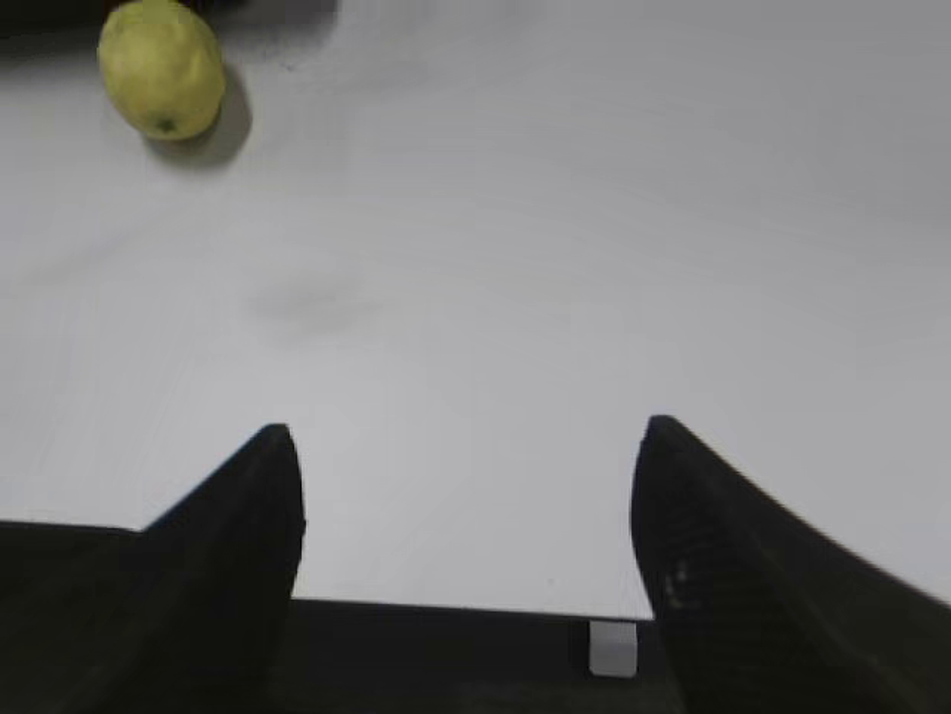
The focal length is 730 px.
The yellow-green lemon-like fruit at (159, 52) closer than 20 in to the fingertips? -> Yes.
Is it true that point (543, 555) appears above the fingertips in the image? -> No.
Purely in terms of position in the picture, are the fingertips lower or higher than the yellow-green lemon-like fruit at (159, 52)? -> Lower.
